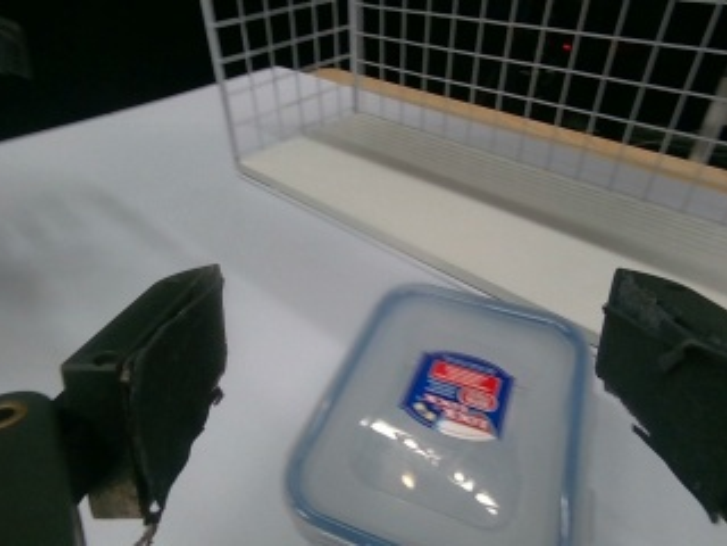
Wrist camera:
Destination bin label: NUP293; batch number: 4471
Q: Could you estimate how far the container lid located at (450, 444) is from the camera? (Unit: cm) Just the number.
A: 16.7
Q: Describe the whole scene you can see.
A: Two dark gripper fingers reach in from the left and right over a pale tabletop, with a clear, blue-edged plastic container between them. Behind it is a wire grid rack with a light-coloured flat base. The background beyond the table is mostly dark.
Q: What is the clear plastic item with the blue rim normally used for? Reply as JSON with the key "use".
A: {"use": "storing food"}
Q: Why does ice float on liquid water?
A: Ice floats because it is less dense than liquid water.
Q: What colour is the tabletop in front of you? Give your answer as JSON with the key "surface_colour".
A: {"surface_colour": "white"}
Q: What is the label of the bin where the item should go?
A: NUP293
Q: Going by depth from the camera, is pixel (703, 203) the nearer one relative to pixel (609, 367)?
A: No.
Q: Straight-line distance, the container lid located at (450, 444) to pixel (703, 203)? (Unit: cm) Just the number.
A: 31.5
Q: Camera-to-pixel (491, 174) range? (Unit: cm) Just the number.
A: 40.3
